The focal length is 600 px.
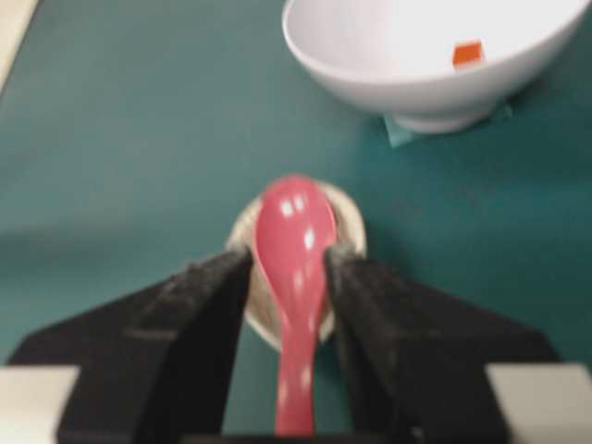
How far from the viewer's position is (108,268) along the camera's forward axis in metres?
0.336

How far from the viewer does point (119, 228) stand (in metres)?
0.356

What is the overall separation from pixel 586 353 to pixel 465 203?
9.3cm

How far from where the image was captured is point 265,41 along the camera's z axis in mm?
450

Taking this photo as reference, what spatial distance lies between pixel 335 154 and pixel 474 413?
276 mm

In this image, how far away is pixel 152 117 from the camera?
1.392 ft

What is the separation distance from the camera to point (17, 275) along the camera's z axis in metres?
0.355

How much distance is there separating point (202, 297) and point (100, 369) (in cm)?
3.3

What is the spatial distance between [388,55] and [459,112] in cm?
8.6

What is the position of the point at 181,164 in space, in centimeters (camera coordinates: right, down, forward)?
(-7.0, -4.2, 38.0)

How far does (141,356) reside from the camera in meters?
0.080

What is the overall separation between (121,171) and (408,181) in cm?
19.0

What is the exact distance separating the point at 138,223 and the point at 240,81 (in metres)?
0.133

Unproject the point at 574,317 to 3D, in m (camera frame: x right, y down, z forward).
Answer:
(0.112, 0.035, 0.239)

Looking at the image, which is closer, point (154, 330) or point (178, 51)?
point (154, 330)

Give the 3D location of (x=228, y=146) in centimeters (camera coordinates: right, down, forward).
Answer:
(-4.0, -5.3, 37.7)

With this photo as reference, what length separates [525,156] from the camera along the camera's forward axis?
0.302m

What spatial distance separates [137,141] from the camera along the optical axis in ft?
1.344

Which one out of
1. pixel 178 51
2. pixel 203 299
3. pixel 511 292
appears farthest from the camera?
pixel 178 51

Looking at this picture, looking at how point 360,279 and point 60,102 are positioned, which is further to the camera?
point 60,102

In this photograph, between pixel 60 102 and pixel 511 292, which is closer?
pixel 511 292

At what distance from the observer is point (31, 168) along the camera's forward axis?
16.76 inches

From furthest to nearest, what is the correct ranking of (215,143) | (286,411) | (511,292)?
(215,143)
(511,292)
(286,411)
